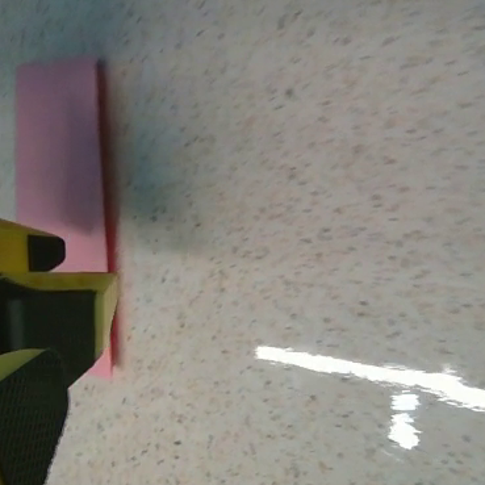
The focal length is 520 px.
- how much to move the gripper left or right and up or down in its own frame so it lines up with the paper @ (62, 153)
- left: 15.3 centimetres / down: 5.3 centimetres
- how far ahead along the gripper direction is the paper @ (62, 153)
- around 22.8 centimetres
